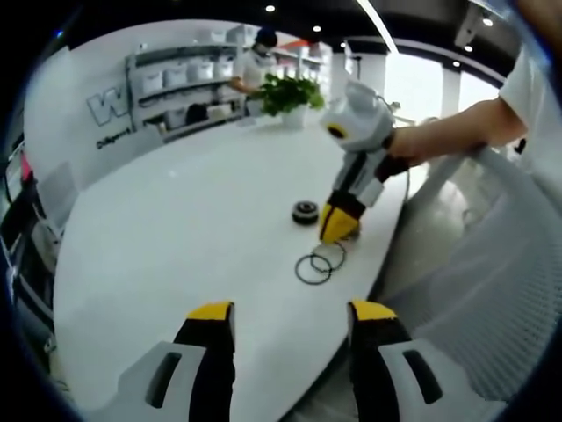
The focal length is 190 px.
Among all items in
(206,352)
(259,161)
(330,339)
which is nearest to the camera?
(206,352)

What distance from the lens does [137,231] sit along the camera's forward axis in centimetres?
28.0

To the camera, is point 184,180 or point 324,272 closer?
point 324,272

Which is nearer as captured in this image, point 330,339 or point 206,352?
point 206,352

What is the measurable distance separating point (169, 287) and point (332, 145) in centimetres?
63.4

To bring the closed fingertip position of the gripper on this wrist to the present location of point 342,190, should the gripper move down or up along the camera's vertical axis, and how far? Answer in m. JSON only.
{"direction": "up", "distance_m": 0.093}

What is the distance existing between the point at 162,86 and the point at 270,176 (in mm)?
2083

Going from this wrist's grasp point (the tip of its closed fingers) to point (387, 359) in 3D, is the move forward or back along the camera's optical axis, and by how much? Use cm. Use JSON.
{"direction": "back", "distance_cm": 7.0}

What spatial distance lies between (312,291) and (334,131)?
185 millimetres

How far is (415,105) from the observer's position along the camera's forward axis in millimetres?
3121

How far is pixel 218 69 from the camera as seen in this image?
169.1 centimetres

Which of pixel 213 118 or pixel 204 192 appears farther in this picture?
pixel 213 118

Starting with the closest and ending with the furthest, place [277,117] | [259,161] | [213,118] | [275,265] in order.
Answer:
1. [275,265]
2. [259,161]
3. [277,117]
4. [213,118]

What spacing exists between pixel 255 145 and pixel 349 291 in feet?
1.961

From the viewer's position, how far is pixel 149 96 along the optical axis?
4.258 feet

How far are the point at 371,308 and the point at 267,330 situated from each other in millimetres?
113

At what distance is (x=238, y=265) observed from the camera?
224mm

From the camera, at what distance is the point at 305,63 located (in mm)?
2901

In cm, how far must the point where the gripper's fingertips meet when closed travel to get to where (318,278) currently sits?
9.8

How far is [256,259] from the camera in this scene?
0.233m

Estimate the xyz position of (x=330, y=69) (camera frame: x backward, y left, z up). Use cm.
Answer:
(-354.0, -110.1, 368.4)

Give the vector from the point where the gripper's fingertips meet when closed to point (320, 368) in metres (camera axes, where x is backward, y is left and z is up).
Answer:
(-0.009, -0.026, -0.078)

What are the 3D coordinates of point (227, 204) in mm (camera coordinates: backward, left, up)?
(-336, 110, 23)

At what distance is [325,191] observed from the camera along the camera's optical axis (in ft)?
1.188

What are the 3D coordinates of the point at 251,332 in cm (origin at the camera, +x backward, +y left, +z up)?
(-15.6, 3.5, -11.4)

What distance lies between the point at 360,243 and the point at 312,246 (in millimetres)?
69

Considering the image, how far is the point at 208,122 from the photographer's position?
201.3 cm
